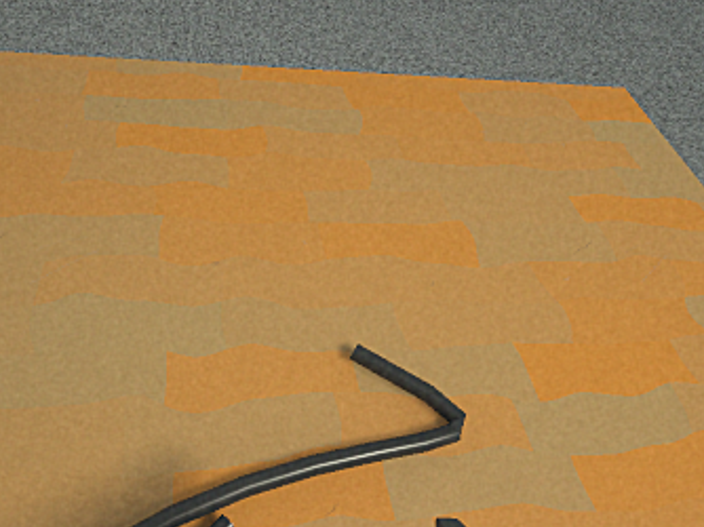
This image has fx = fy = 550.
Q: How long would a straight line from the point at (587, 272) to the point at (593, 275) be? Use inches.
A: 0.1
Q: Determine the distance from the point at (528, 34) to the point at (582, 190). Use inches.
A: 76.6
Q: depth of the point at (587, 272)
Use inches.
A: 10.3
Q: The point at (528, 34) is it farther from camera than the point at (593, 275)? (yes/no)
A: Yes.
